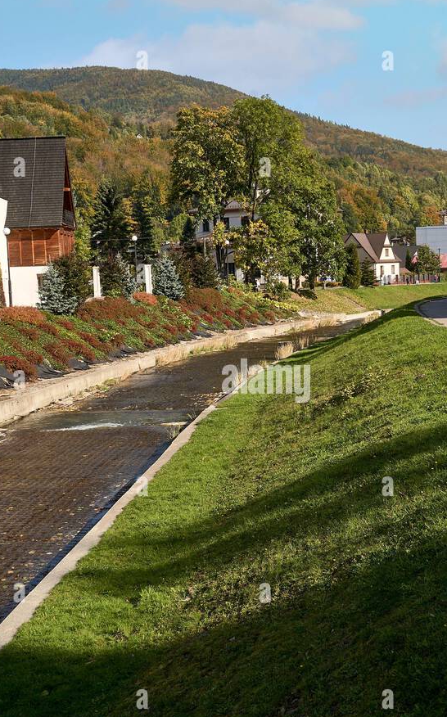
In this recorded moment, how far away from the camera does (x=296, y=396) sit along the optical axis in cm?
2626

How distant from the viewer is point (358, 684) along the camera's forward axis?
686 cm

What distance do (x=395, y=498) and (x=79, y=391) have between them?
2537 centimetres

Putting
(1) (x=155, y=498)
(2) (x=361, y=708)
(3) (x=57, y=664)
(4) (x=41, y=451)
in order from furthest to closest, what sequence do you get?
(4) (x=41, y=451), (1) (x=155, y=498), (3) (x=57, y=664), (2) (x=361, y=708)

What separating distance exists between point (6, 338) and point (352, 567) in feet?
99.8

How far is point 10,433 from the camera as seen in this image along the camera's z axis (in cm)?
2663

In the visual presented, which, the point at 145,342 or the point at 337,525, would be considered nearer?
the point at 337,525

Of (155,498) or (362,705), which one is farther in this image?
(155,498)

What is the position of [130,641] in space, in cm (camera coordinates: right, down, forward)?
(-106, 322, 1007)

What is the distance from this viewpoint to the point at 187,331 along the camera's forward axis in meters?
56.4

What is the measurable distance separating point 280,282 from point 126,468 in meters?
56.9

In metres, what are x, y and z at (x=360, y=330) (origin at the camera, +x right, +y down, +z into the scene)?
(6.48, -1.33, 42.24)

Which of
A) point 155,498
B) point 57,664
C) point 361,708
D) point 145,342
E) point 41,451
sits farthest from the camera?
point 145,342

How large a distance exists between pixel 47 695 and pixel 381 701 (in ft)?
13.0

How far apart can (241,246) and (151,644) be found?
6682 centimetres

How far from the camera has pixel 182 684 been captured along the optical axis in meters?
8.48

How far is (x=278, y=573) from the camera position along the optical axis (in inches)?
417

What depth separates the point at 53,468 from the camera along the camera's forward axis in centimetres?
2126

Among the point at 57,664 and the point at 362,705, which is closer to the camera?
the point at 362,705

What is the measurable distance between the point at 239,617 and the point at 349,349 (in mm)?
23719

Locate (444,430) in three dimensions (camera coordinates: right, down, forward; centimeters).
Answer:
(342, 111, 1372)

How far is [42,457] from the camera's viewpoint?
22.7 metres

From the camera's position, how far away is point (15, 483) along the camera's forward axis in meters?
19.8
